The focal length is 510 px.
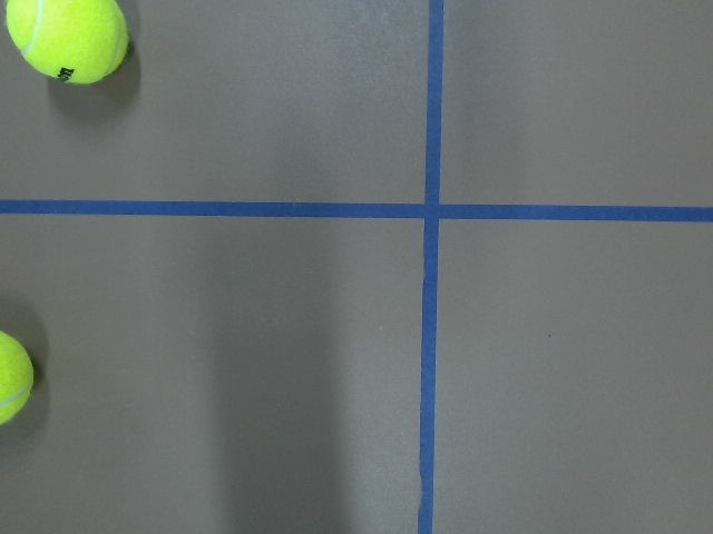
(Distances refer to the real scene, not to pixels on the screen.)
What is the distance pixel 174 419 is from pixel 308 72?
26.3 cm

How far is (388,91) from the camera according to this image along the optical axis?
1.163ft

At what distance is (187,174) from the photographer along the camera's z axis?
1.192 ft

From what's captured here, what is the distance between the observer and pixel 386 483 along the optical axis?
1.181 ft

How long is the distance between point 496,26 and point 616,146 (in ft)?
0.379

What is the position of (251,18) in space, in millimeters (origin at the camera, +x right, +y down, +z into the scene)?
(-74, -173, 359)

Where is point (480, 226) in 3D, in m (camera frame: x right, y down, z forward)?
(0.085, -0.027, 0.353)

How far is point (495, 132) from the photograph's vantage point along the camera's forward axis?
351 millimetres

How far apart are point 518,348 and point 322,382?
13.8 cm

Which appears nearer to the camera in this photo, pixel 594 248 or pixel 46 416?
pixel 594 248

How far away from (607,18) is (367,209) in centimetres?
20.7

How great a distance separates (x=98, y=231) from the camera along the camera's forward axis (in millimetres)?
367

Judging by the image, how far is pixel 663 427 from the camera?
34.9 cm

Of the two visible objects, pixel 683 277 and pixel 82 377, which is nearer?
pixel 683 277

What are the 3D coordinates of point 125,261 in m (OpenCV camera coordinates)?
(-0.165, -0.002, 0.367)

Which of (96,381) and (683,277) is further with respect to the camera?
(96,381)

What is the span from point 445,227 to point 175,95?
0.211 meters

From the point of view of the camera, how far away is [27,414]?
1.222 feet

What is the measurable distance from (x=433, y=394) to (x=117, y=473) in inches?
9.23

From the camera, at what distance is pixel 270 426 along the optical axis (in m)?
0.363

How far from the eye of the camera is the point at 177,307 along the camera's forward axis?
0.365 m
